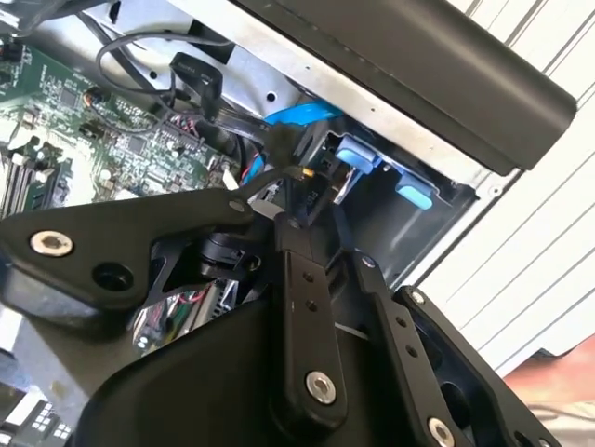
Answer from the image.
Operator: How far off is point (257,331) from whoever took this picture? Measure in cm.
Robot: ~8.0 centimeters.
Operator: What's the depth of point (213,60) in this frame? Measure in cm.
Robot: ~19.6 centimeters.
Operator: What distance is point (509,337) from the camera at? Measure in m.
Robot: ~0.404 meters.
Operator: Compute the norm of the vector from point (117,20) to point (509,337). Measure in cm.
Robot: ~45.6 centimeters.
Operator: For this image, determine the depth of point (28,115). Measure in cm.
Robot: ~29.2 centimeters.
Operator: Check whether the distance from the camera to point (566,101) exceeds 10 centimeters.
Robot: Yes.
